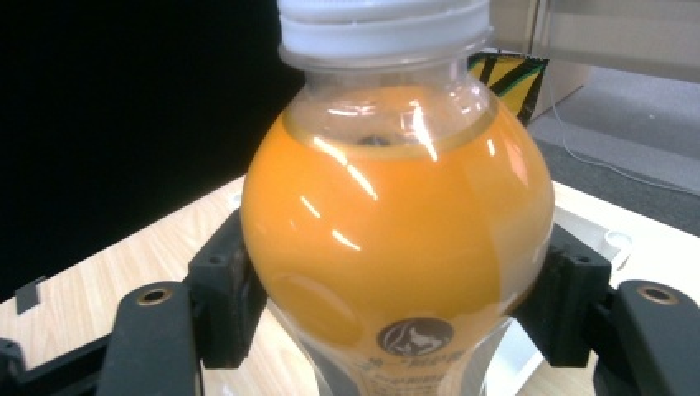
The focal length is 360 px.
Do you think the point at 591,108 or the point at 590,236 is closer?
the point at 590,236

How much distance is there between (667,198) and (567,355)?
158.0cm

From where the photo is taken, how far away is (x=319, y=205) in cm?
6.0

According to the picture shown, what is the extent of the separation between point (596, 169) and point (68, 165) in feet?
5.693

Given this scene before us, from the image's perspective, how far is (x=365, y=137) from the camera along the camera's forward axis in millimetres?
61

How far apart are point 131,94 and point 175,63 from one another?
0.130 metres

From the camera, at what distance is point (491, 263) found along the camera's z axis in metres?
0.060

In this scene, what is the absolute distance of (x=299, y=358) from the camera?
1.004 ft

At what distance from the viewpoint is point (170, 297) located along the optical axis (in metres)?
0.065

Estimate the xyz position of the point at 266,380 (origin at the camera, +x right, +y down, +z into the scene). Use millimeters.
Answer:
(-68, 151, 296)

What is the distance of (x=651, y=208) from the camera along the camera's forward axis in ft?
4.003

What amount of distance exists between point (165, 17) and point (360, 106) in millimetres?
965

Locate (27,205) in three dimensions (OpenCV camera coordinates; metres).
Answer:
(-0.752, 0.017, 0.832)

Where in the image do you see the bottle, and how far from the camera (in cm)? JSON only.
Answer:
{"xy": [395, 223], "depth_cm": 5.7}

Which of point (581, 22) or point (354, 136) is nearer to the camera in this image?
point (354, 136)

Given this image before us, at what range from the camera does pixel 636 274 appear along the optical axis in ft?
1.045

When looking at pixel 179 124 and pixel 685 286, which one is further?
pixel 179 124

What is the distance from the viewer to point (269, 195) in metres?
0.066
